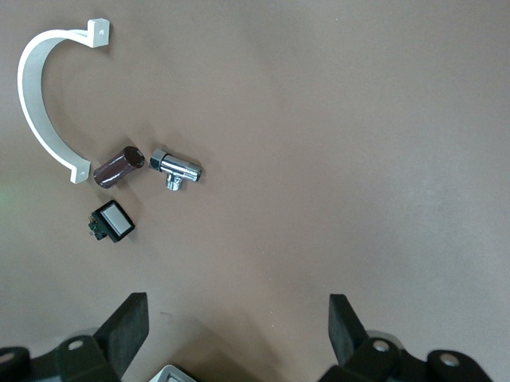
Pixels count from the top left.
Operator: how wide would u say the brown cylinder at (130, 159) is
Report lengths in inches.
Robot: 1.0 in
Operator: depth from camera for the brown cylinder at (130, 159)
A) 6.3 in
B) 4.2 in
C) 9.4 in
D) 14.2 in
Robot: D)
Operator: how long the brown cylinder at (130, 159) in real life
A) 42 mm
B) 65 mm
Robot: B)
